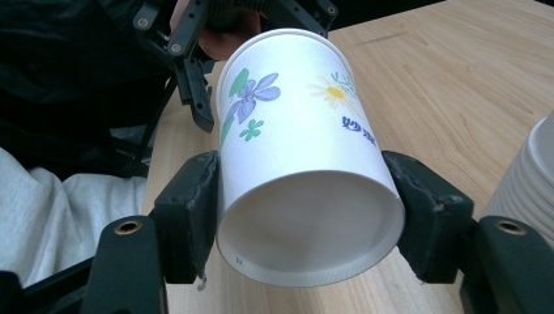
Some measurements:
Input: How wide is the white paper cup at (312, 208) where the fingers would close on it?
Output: 1.8 inches.
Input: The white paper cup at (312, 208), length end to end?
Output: 3.6 inches.
